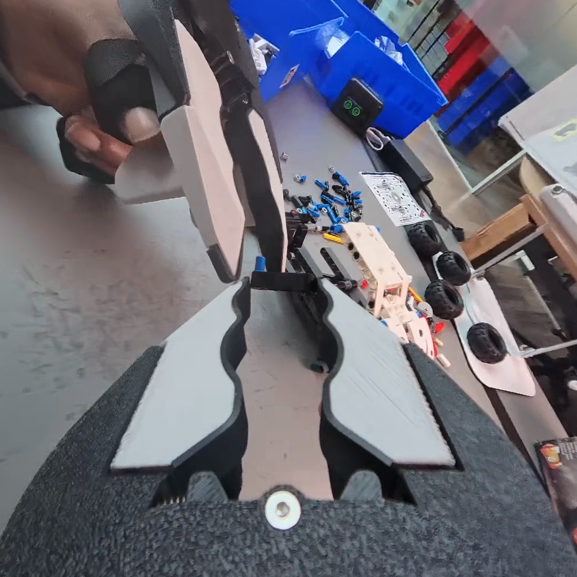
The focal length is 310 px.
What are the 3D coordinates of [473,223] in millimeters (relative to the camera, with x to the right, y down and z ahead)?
(1868, -633, 3175)

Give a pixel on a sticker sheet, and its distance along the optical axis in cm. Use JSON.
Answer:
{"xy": [393, 199], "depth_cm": 52.1}

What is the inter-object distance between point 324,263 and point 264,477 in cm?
21.7

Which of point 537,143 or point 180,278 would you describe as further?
point 537,143

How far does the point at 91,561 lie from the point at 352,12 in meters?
0.88

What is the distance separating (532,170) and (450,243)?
19.1cm

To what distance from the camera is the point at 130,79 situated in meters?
0.14

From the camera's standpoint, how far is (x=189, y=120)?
11.8 cm

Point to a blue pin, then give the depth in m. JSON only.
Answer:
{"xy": [260, 264], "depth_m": 0.153}

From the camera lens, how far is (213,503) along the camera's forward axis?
50mm

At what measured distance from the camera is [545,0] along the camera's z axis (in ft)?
11.54

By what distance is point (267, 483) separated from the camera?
18.5cm

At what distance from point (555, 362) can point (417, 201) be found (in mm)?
2031

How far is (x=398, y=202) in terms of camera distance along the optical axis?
52.8cm

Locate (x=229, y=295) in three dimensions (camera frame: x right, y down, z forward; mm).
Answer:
(-23, 3, 118)

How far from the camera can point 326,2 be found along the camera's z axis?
513 millimetres

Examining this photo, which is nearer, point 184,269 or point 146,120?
point 146,120

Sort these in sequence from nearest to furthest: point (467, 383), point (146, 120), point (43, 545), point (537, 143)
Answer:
point (43, 545)
point (146, 120)
point (467, 383)
point (537, 143)

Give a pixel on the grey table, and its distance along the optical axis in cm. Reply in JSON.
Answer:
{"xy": [38, 302], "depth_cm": 17.2}

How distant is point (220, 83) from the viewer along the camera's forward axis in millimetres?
171
